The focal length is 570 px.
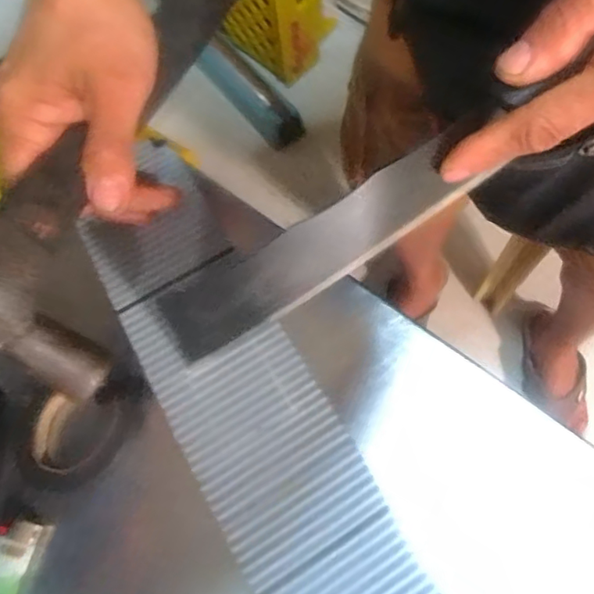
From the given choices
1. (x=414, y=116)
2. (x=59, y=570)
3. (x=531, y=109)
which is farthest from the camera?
(x=414, y=116)

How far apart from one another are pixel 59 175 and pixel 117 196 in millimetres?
26

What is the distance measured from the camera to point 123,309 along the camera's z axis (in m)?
0.31

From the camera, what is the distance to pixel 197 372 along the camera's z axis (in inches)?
11.60

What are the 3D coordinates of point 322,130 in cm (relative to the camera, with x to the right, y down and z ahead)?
(6.0, -38.3, 128.6)

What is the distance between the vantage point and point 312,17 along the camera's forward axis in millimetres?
1263

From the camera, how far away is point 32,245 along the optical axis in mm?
252

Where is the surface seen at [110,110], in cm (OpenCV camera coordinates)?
(-8.5, -8.5, 26.0)

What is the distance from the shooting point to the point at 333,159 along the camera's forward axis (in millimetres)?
1272

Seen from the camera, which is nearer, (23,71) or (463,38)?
(23,71)

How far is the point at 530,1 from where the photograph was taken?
12.29 inches

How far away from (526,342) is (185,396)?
862 mm

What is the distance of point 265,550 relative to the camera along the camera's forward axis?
0.26m

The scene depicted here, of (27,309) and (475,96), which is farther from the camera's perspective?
(475,96)

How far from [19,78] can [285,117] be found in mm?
1059

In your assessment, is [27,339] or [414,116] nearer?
[27,339]

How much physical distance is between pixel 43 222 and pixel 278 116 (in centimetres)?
106.5

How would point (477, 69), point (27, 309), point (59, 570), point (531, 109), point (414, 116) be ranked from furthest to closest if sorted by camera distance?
point (414, 116)
point (477, 69)
point (59, 570)
point (27, 309)
point (531, 109)

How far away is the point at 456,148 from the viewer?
9.51 inches

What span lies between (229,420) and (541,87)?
207mm

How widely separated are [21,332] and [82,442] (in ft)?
0.28

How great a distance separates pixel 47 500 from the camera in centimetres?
29.2

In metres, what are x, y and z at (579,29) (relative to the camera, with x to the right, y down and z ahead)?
(0.107, -0.101, 0.204)
